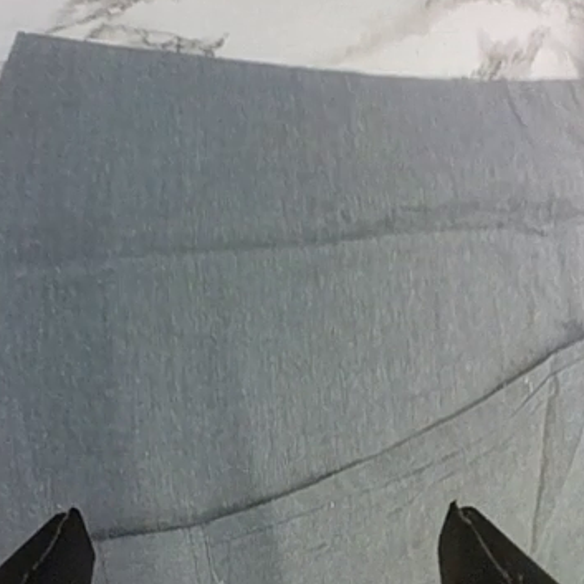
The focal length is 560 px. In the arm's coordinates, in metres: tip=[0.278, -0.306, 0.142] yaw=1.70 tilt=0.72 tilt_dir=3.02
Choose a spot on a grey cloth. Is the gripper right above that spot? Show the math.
Grey cloth: at (255, 313)
Going straight down, the gripper lands at: (199, 468)
Error right in the picture ~ 0.024 m
Error up in the picture ~ 0.064 m
Picture right, in the arm's axes = (cos(yaw), sin(yaw)) = (cos(1.70), sin(1.70)) = (-0.129, 0.992)
Picture up, in the arm's axes = (-sin(yaw), cos(yaw)) = (-0.992, -0.129)
Move = error right * picture right + error up * picture up = 0.024 * (-0.129, 0.992) + 0.064 * (-0.992, -0.129) = (-0.067, 0.016) m
New position = tip + move = (0.278, -0.306) + (-0.067, 0.016) = (0.211, -0.290) m
Length of the move = sqrt((-0.067)**2 + 0.016**2) = 0.069 m
Lined up (within 0.02 m)? 0.069 >= 0.02, so no
